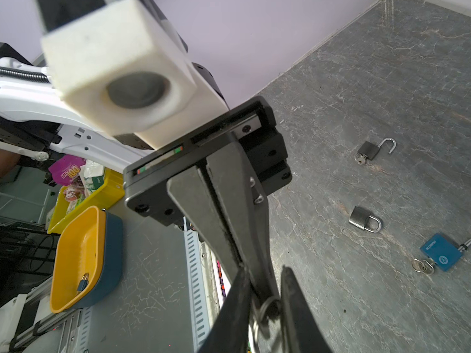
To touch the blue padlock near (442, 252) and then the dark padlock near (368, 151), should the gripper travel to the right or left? Left
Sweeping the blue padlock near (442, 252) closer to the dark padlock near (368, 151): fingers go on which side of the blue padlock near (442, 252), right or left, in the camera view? Right
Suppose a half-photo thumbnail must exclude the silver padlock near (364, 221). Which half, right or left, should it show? Left
